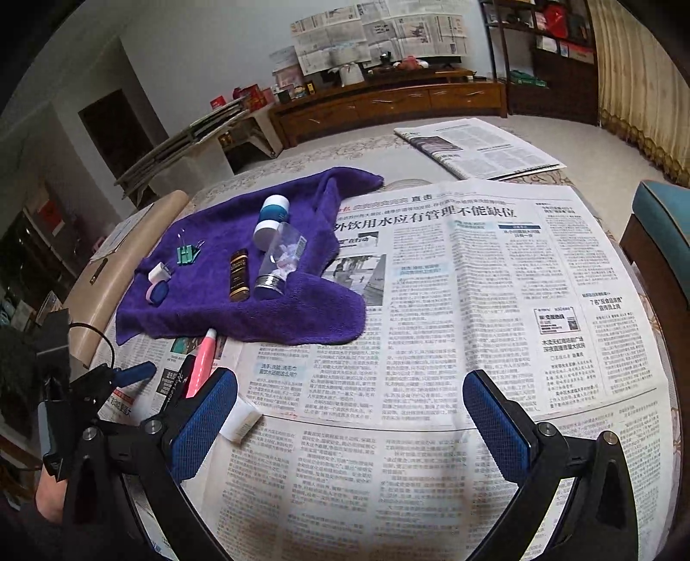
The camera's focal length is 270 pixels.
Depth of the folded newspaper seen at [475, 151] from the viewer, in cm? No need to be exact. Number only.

34

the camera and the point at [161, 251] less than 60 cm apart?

Yep.

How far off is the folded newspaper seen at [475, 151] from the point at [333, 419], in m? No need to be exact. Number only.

0.41

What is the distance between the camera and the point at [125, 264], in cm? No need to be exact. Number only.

41

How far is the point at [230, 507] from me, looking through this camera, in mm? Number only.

135

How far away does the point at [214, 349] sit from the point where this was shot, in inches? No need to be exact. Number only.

9

